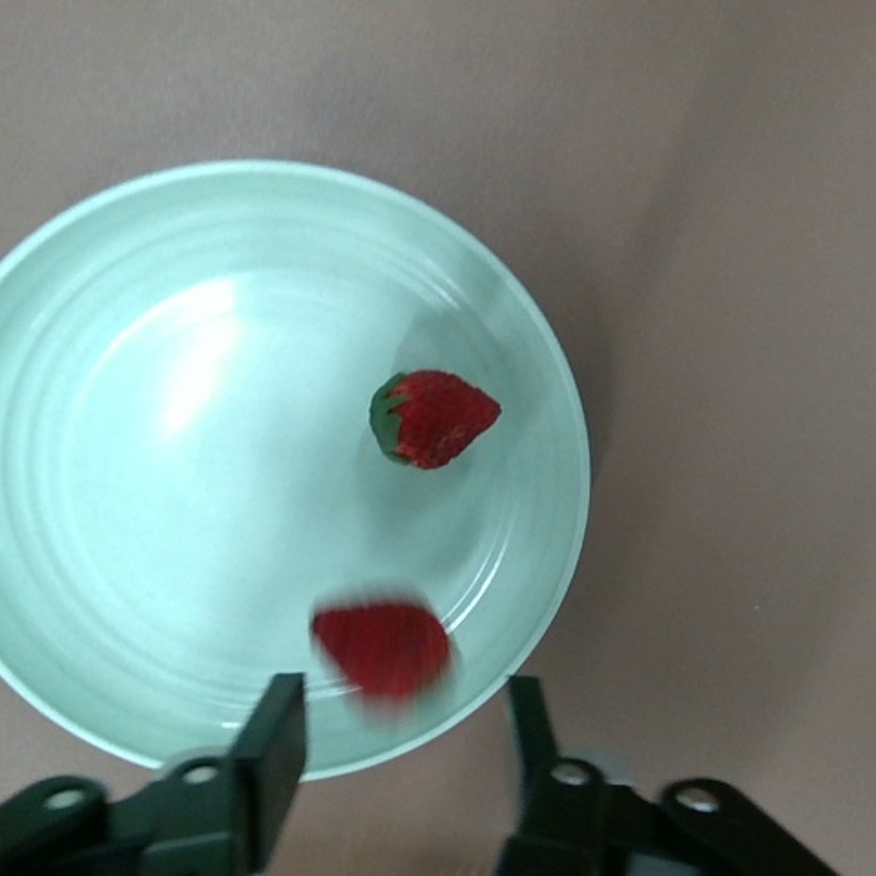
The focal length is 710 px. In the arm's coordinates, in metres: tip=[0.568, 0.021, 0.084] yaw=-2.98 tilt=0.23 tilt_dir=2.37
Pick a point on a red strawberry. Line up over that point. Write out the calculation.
Red strawberry: at (429, 415)
Where the gripper would land: (394, 632)
Offset right in the image ≈ 0.014 m
Offset up in the image ≈ 0.057 m
Image right, in the arm's axes = (cos(yaw), sin(yaw)) = (cos(-2.98), sin(-2.98)) = (-0.987, -0.161)
Image up, in the arm's axes = (-sin(yaw), cos(yaw)) = (0.161, -0.987)
Move = offset right · image right + offset up · image up = 0.014 · (-0.987, -0.161) + 0.057 · (0.161, -0.987) = (-0.005, -0.059) m
New position = tip + move = (0.568, 0.021) + (-0.005, -0.059) = (0.563, -0.038) m
Length of the move = √((-0.005)² + (-0.059)²) = 0.059 m
Lined up before the move (within 0.02 m)? 0.059 ≥ 0.02, so no
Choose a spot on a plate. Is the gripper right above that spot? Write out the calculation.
Plate: at (154, 473)
Where the gripper would land: (394, 632)
Offset right in the image ≈ -0.072 m
Offset up in the image ≈ 0.037 m
Image right, in the arm's axes = (cos(yaw), sin(yaw)) = (cos(-2.98), sin(-2.98)) = (-0.987, -0.161)
Image up, in the arm's axes = (-sin(yaw), cos(yaw)) = (0.161, -0.987)
Move = offset right · image right + offset up · image up = -0.072 · (-0.987, -0.161) + 0.037 · (0.161, -0.987) = (0.077, -0.025) m
New position = tip + move = (0.568, 0.021) + (0.077, -0.025) = (0.645, -0.004) m
Length of the move = √(0.077² + (-0.025)²) = 0.081 m
Lined up (within 0.02 m)? 0.081 ≥ 0.02, so no
